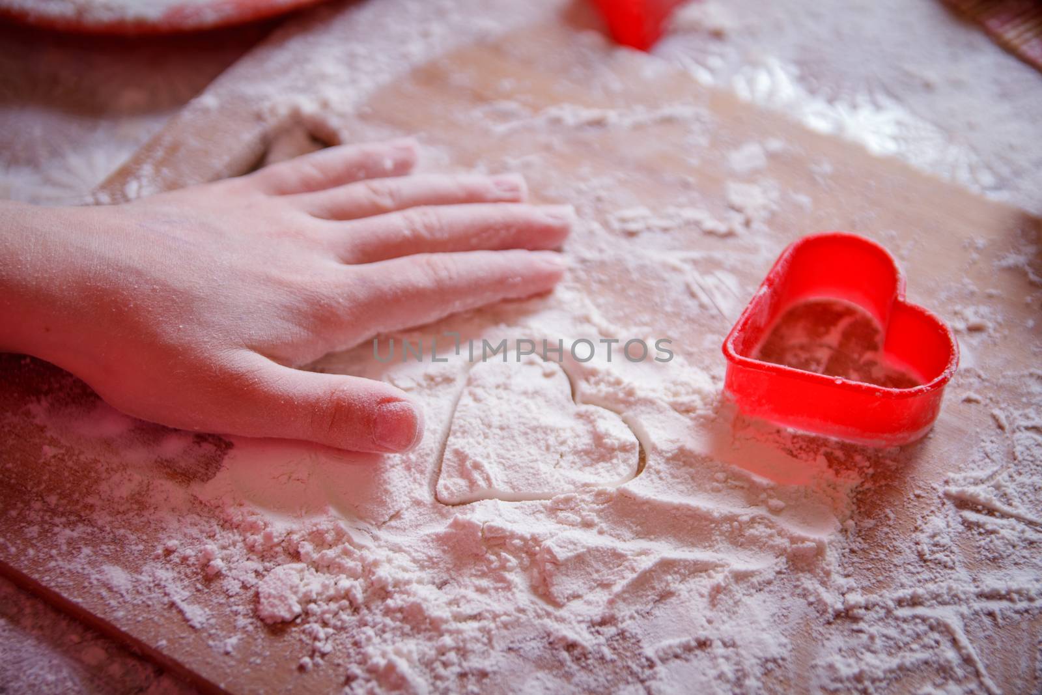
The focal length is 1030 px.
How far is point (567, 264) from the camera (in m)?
0.330
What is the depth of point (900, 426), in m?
0.281
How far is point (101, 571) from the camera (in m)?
0.270
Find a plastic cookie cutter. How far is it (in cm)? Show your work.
Position in the image: (833, 392)
Opposite edges: (753, 298), (940, 400)
Apparent size = √((940 − 753)² + (400 − 298)²) = 213 px
Actual size ≈ 6.0 cm
Depth = focal length × actual size ÷ apparent size = 1030 × 6.0 ÷ 213 = 29.0 cm
